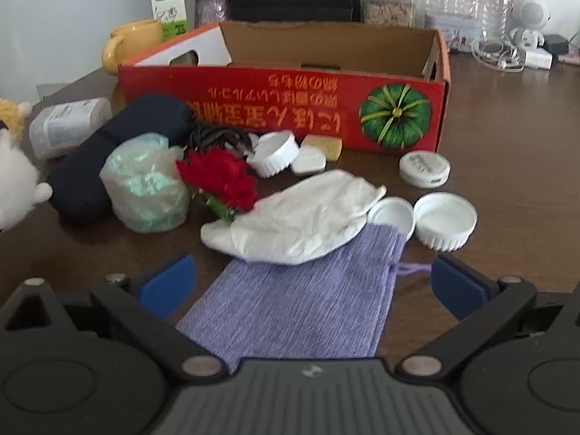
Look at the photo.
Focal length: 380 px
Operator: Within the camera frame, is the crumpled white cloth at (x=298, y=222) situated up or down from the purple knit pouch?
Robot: up
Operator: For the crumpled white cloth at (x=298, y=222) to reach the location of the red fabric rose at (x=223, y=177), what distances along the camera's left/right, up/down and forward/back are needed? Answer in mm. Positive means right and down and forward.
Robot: [-43, -27, -8]
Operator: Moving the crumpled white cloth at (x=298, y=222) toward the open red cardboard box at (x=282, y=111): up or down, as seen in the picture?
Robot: up
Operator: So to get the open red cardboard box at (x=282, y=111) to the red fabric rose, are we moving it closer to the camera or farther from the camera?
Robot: closer
